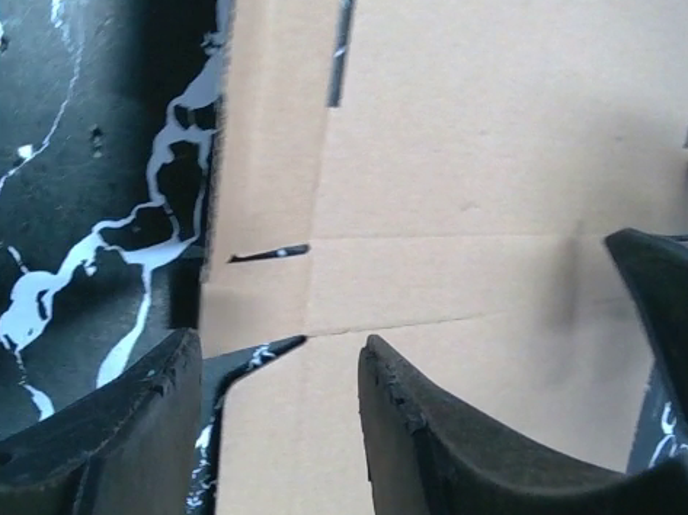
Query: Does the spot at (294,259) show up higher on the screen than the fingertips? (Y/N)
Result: Y
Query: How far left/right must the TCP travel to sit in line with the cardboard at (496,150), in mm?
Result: right by 75 millimeters
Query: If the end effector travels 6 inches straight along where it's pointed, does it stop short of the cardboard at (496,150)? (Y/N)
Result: N
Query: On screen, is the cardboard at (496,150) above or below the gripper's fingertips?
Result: above
